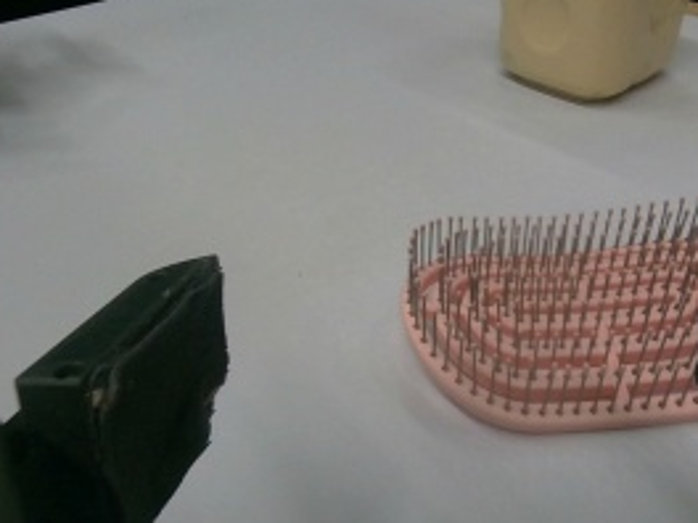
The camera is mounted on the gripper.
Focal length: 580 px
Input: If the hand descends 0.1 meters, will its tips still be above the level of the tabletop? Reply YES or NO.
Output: NO.
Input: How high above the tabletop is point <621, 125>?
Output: Its height is 0.000 meters.
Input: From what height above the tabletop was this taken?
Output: It's 0.145 meters up.
